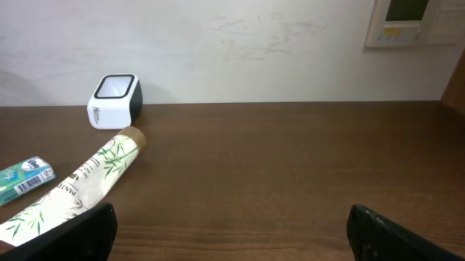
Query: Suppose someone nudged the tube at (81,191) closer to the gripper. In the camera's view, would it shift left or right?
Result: right
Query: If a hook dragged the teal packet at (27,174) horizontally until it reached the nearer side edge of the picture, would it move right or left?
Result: left
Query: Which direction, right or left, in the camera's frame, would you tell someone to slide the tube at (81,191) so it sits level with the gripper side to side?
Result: right
